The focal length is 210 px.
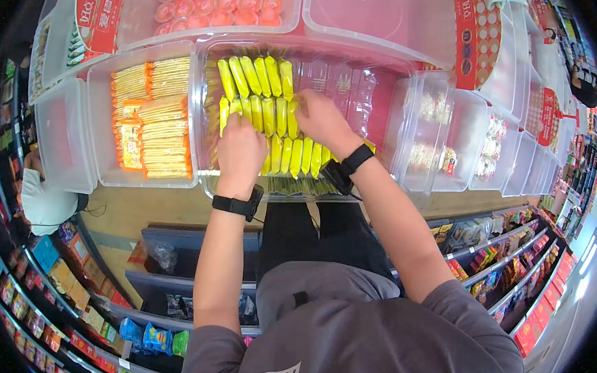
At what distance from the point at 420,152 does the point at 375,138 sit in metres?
0.139

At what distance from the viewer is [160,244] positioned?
1.241 m

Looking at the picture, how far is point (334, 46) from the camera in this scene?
1.048 feet

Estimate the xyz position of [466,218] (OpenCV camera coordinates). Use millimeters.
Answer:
(2008, 380, 1929)

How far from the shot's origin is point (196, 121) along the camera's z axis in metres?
0.351

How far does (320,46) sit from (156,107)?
0.348 m

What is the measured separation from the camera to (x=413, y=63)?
0.353 meters

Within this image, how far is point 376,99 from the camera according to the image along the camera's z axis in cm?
51.2

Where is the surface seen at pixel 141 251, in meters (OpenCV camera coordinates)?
(-1.266, 0.527, 1.315)

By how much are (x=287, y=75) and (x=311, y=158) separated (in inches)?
8.05

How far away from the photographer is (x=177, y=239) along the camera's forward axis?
1.278m

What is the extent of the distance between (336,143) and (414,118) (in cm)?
22.1

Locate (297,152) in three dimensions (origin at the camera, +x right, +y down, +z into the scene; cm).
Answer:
(-0.2, -7.8, 48.5)

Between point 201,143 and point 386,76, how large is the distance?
49.7cm

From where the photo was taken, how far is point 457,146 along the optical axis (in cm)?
57.5

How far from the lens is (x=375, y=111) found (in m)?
0.525

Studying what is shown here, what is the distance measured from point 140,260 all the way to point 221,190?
165.7 cm

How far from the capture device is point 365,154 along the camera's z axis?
34.5cm
